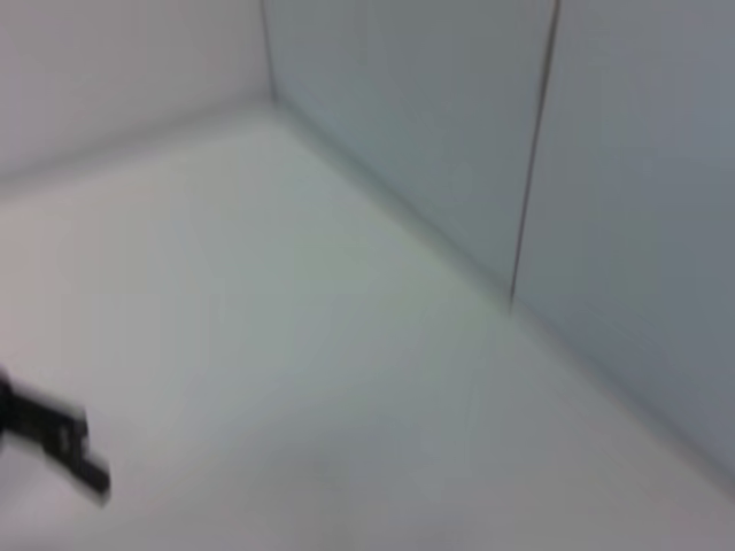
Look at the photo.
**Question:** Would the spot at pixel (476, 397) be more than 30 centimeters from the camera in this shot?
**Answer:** yes

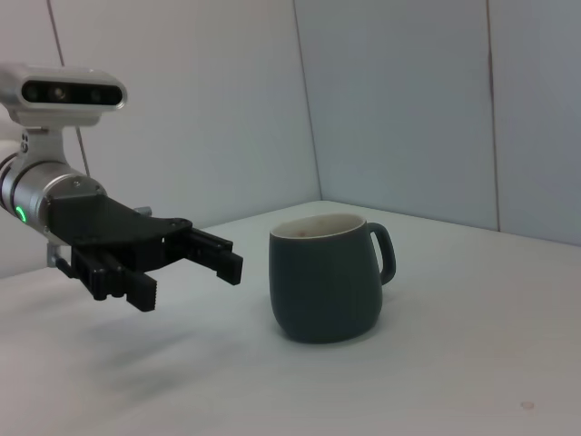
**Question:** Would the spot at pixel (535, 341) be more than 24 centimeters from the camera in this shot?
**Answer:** yes

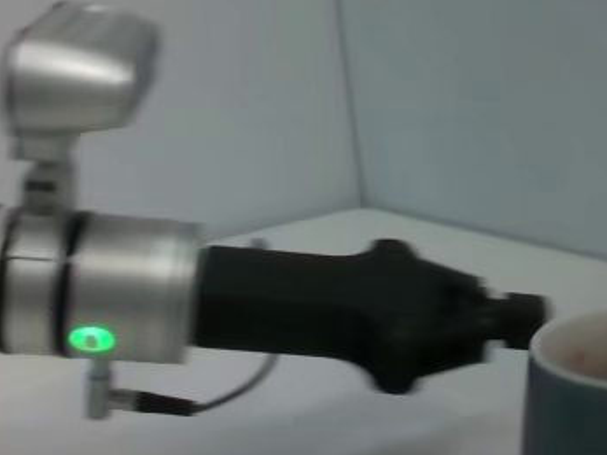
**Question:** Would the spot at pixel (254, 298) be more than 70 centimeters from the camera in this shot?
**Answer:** no

